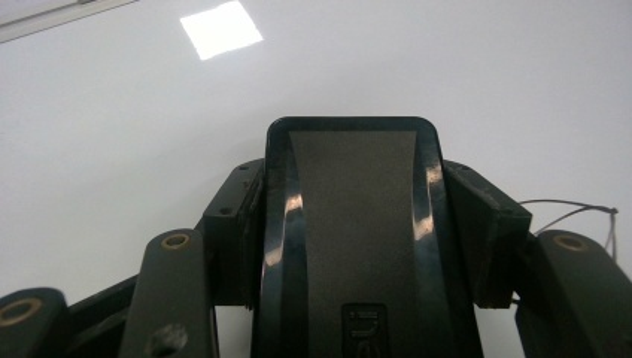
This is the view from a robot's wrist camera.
[INFO] greater camera distance (the black eraser at (358, 246), the point at (167, 63)): The point at (167, 63).
[INFO] lens-to-ceiling light glare at (221, 27) distance: 181 mm.
[INFO] true distance the black eraser at (358, 246) to the ceiling light glare at (221, 27): 156 mm.
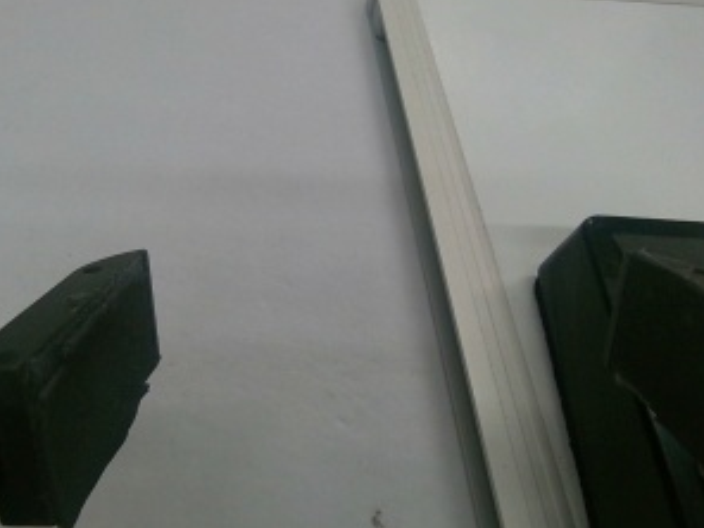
[INFO] greater camera distance (the point at (343, 124), the eraser at (598, 398)): The point at (343, 124).
[INFO] lens-to-point at (602, 493) distance: 107 mm.
[INFO] true distance the eraser at (598, 398) to the point at (581, 343): 12 mm.
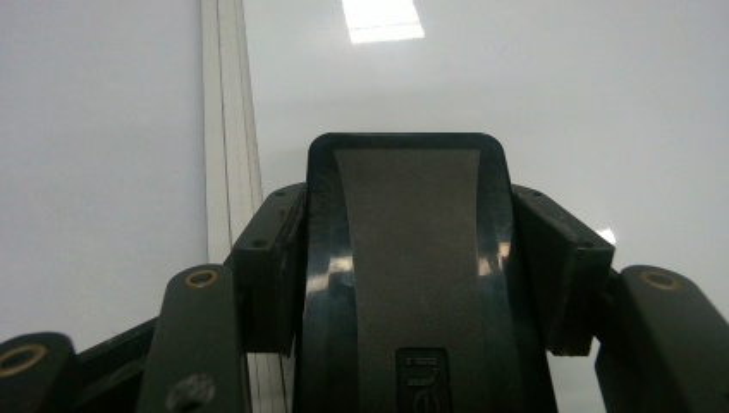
[INFO] greater camera distance (the point at (690, 107), the eraser at (408, 265)): The point at (690, 107).
[INFO] lens-to-point at (171, 136) distance: 133 mm.
[INFO] true distance the point at (324, 67) to the eraser at (408, 265): 95 mm.
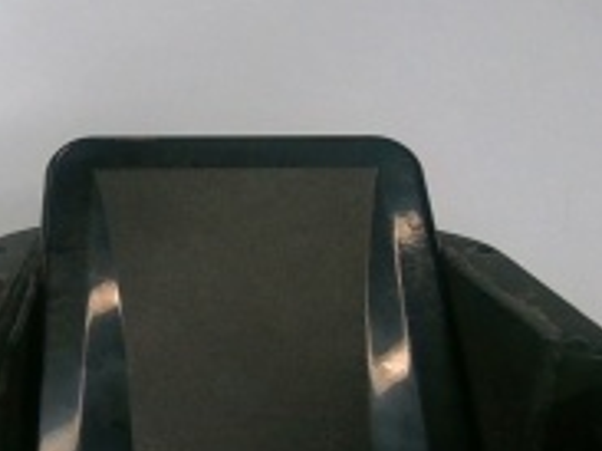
[INFO] greater camera distance (the point at (120, 74), the point at (241, 320)): The point at (120, 74).
[INFO] lens-to-point at (274, 11) distance: 156 mm.
[INFO] true distance the point at (274, 11) to the point at (120, 74): 37 mm.
